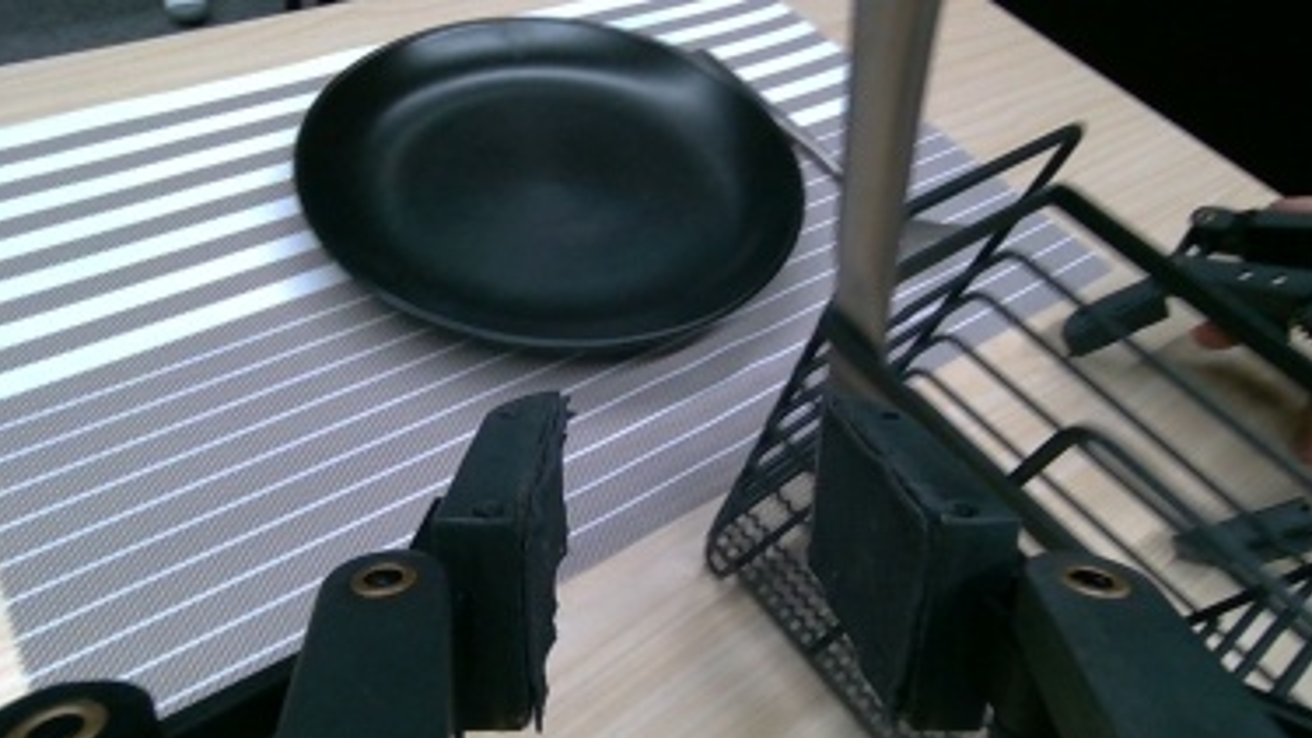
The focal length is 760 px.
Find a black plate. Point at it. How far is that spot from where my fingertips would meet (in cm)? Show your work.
Where the fingertips would meet: at (694, 470), depth ≈ 11.4 cm
Black plate: at (551, 183), depth ≈ 33.6 cm
Forward = object depth − fingertip depth = 33.6 − 11.4 = 22.2 cm
Right of the fingertips ≈ -4.5 cm
Down from the fingertips ≈ -11.2 cm
Distance = √(forward² + right² + down²) = √(22.2² + (-4.5)² + (-11.2)²) = 25.3 cm
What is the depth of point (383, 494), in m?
0.25
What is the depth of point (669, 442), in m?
0.28
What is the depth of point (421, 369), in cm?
28.2
